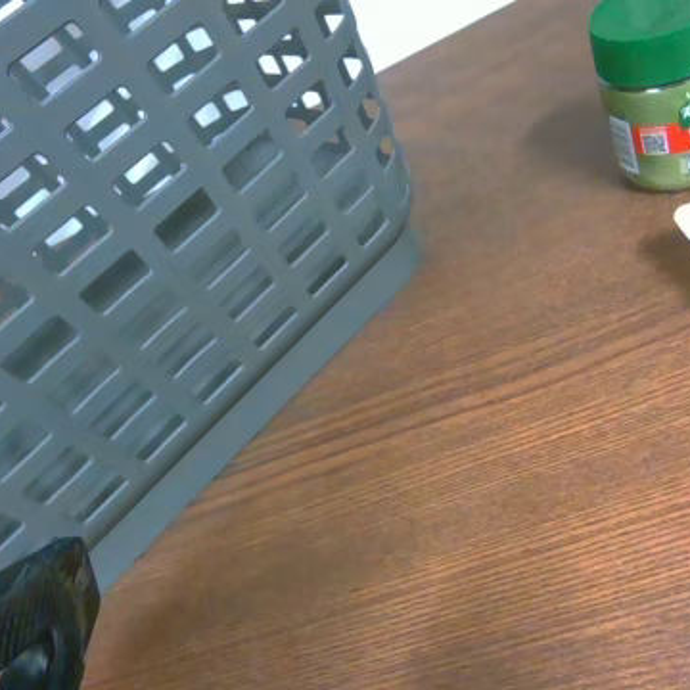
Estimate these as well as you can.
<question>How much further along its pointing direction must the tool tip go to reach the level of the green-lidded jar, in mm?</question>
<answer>213</answer>
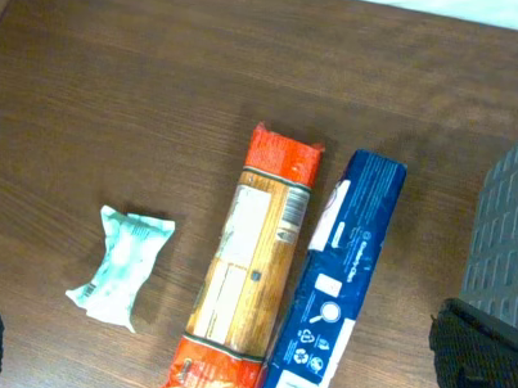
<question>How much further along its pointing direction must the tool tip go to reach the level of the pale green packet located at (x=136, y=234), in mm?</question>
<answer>305</answer>
